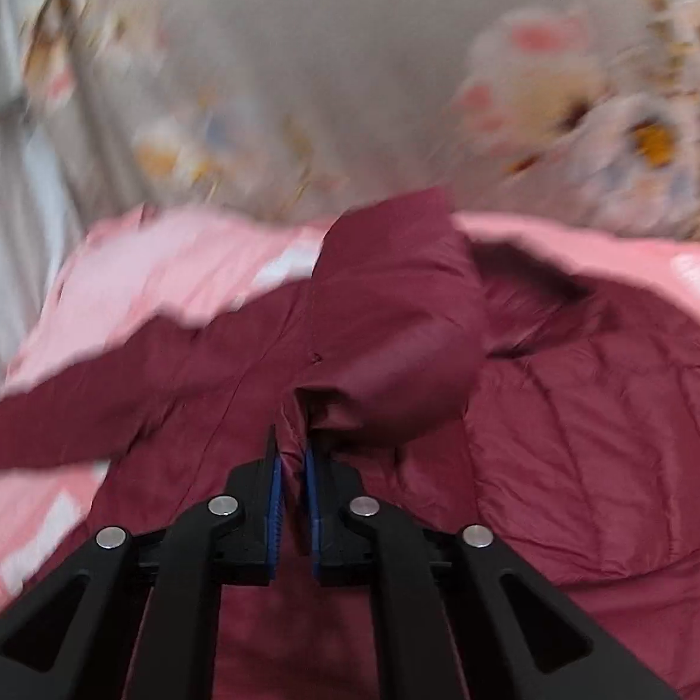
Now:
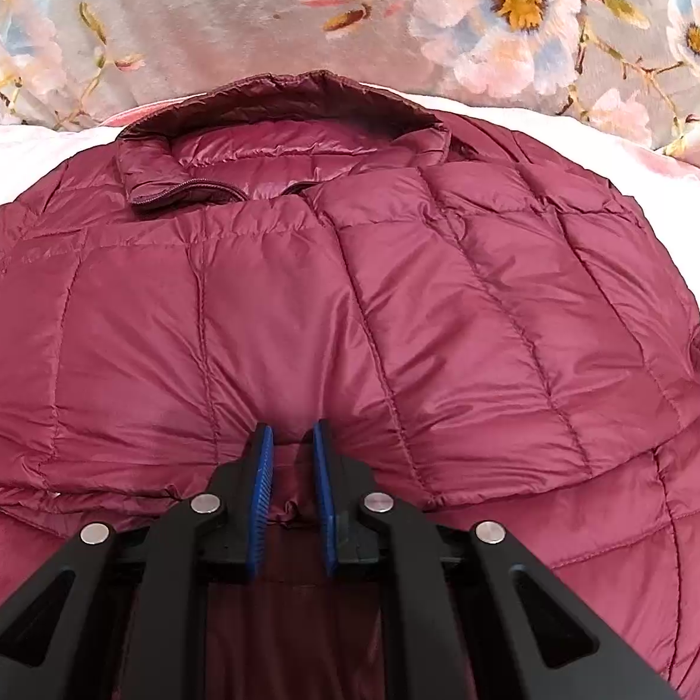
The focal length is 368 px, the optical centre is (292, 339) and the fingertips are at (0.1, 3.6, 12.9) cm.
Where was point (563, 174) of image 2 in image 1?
[680, 338]
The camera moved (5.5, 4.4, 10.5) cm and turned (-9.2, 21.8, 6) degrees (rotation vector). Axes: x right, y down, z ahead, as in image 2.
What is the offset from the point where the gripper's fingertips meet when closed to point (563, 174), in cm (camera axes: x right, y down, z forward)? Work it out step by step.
Same point in image 1: (680, 338)
Lens distortion: too large to triangulate
Depth ≈ 17.1 cm
Right of the camera ≈ 17.5 cm
Down from the camera ≈ -10.7 cm
From the fingertips = (right, down, depth) − fingertips = (17.5, -10.7, 17.1) − (0.1, 3.6, 12.9) = (17.4, -14.3, 4.2) cm
Between the fingers? no
